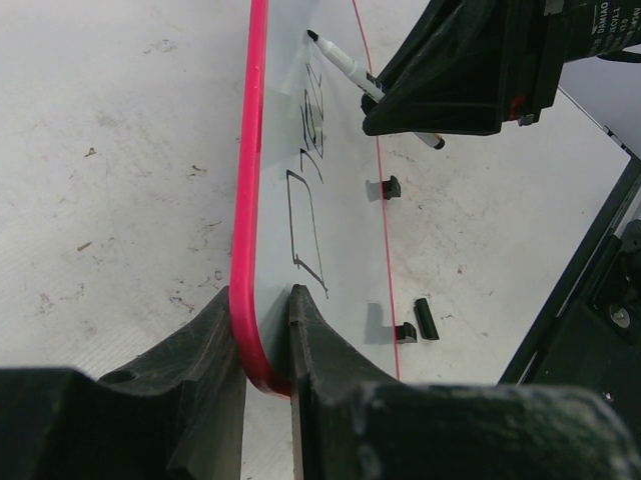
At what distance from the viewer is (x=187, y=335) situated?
0.307 ft

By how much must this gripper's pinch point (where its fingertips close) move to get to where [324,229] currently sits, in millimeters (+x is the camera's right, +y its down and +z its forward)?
(20, -24, 49)

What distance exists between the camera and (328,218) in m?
0.209

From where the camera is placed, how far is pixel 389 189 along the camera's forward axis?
472 mm

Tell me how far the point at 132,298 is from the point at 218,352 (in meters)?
0.281

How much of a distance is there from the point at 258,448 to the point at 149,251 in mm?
182

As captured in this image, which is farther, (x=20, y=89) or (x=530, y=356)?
(x=530, y=356)

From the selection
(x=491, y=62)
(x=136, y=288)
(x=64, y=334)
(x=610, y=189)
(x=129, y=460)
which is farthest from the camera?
(x=610, y=189)

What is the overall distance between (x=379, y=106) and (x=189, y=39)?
0.307 meters

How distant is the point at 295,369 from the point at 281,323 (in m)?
0.047

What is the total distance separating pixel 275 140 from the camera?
15.2 cm

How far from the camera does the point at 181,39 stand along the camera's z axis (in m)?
0.466

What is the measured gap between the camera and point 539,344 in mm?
490

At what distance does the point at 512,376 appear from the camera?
45.4cm

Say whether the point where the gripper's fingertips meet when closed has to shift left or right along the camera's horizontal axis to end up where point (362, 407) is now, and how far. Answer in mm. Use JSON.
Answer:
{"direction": "right", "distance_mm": 22}

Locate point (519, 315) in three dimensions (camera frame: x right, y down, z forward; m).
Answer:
(0.215, 0.083, 0.491)

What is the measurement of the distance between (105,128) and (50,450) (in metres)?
0.417

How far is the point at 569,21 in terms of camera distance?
0.196 m

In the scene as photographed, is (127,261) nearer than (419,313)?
Yes

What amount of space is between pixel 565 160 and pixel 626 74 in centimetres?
22.2

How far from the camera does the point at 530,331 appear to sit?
489 mm

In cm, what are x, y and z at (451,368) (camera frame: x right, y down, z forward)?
(12.4, 12.4, 42.7)

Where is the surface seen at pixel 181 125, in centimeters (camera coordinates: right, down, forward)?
(-13.8, -11.4, 42.0)

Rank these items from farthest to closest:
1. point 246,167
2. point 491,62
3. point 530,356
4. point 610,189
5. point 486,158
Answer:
1. point 610,189
2. point 486,158
3. point 530,356
4. point 491,62
5. point 246,167

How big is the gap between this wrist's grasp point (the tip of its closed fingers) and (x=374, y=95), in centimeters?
16.9

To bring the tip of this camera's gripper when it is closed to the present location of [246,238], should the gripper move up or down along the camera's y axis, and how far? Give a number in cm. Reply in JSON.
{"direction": "up", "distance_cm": 1.9}

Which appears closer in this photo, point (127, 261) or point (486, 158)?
point (127, 261)
